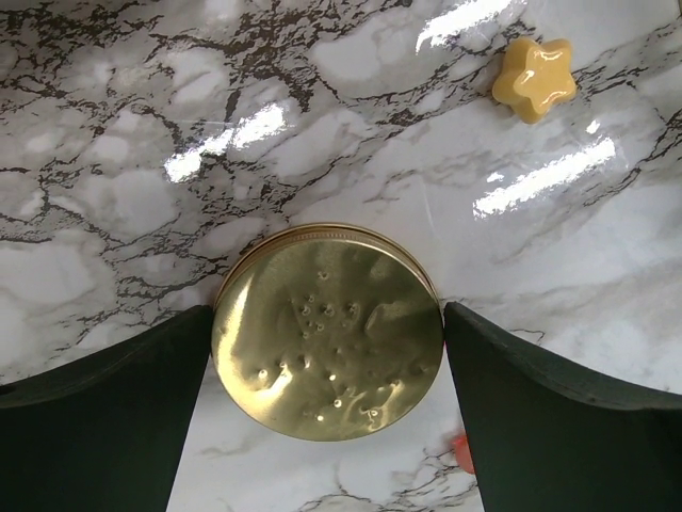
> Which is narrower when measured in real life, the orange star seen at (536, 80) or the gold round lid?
The orange star.
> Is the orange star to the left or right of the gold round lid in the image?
Right.
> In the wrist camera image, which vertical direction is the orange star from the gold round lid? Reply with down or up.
Up.
